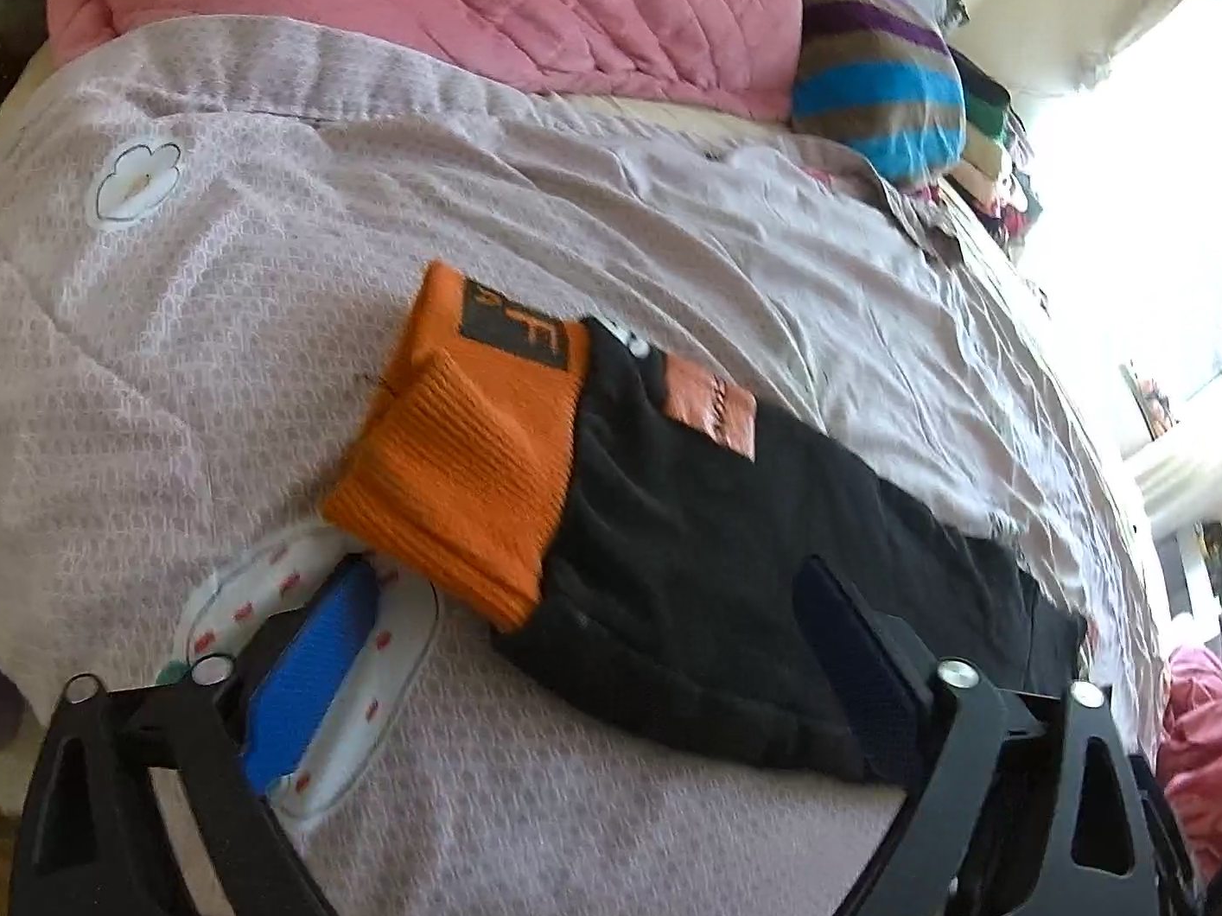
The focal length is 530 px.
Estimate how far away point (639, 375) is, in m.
0.16
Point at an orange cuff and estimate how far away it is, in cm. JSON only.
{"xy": [463, 473], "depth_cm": 11.0}
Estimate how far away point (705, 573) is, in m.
0.14
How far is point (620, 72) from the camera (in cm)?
32.6
